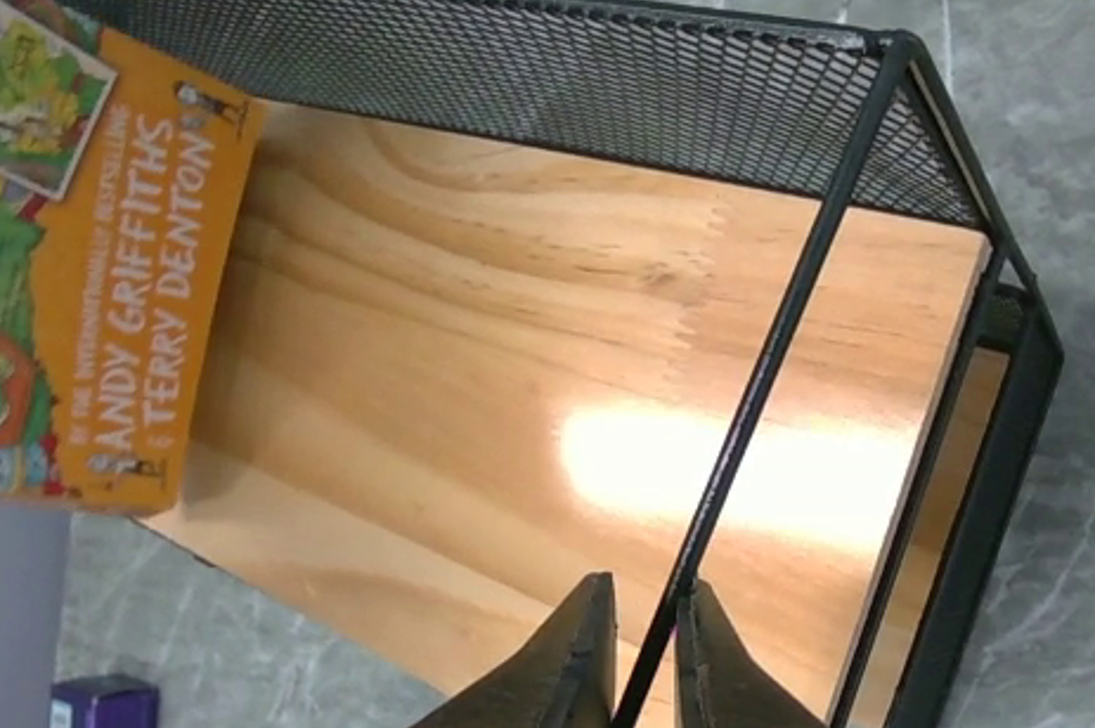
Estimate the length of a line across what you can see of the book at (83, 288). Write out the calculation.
Real size: about 13.6 cm
Opposite edges: (83, 15), (83, 507)
Size in pixels = 507 - 15 = 492 px
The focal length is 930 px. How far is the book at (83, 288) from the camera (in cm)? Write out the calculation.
Depth = focal length * real size / size in pixels = 930 * 13.6 / 492 = 25.7 cm
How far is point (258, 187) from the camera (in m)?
0.298
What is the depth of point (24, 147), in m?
0.243
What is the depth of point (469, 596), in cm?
25.3
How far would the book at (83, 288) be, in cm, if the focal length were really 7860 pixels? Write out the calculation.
Depth = focal length * real size / size in pixels = 7860 * 13.6 / 492 = 217.3 cm
